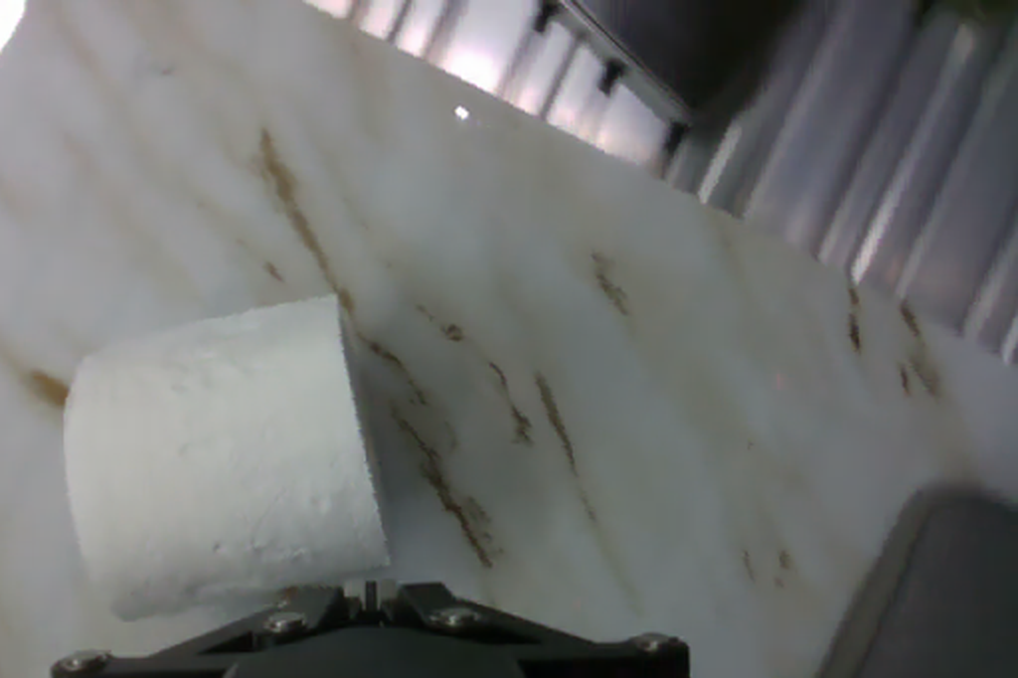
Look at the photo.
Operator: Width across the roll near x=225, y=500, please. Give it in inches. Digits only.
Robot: 4.1
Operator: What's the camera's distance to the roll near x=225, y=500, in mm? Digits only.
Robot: 320
